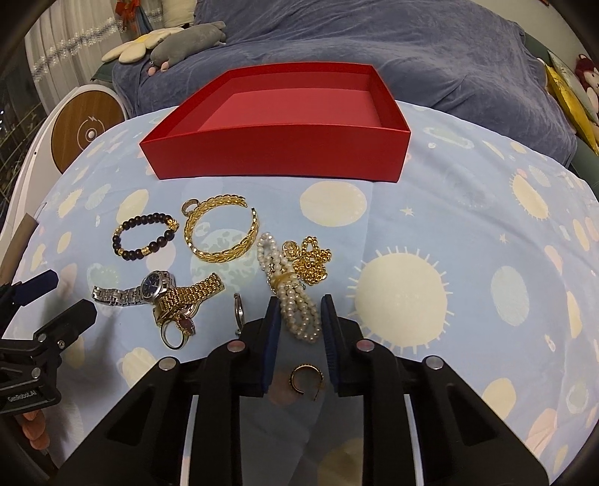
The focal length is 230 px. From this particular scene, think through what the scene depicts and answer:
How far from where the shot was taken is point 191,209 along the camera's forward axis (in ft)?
0.587

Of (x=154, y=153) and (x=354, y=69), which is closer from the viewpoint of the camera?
(x=154, y=153)

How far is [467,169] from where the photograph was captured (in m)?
0.180

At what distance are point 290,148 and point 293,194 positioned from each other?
0.036 metres

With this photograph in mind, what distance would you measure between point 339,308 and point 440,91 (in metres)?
0.800

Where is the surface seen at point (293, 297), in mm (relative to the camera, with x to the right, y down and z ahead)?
(-3, 30, 124)

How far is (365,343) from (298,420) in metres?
0.060

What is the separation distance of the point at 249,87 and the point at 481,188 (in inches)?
14.67

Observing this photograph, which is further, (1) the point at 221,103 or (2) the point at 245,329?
(1) the point at 221,103

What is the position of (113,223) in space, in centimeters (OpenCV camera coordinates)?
(-19.5, -2.0, 18.1)

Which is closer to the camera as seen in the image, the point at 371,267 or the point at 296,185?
the point at 371,267

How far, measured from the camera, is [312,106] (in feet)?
0.897

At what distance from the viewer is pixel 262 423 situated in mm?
91

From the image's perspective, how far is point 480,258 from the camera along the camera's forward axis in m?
0.133

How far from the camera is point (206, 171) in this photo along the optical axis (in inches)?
7.70

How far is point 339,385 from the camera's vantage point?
0.213ft

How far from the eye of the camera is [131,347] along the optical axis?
114 millimetres

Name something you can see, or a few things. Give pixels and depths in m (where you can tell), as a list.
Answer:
- blue-covered sofa [374,41]
- dark bead bracelet [144,237]
- gold cuff [223,234]: 0.161 m
- small gold ring [307,380]
- silver watch [139,290]: 0.137 m
- gold watch [187,297]: 0.126 m
